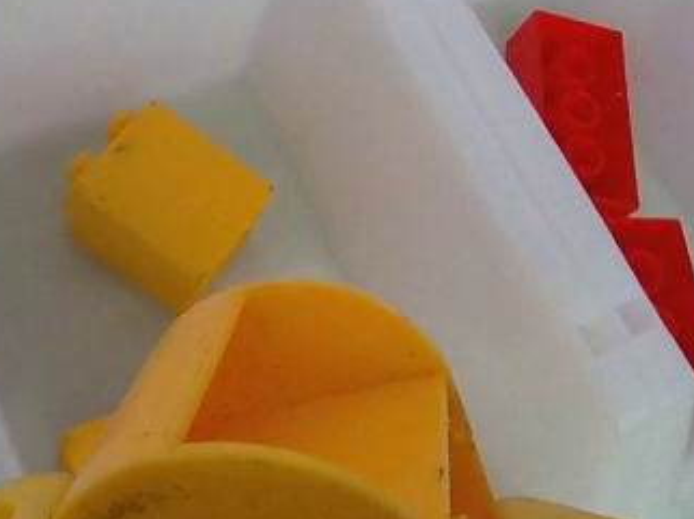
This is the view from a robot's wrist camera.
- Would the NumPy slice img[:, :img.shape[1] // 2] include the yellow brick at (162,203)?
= yes
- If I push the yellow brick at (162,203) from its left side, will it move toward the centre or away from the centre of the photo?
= toward the centre
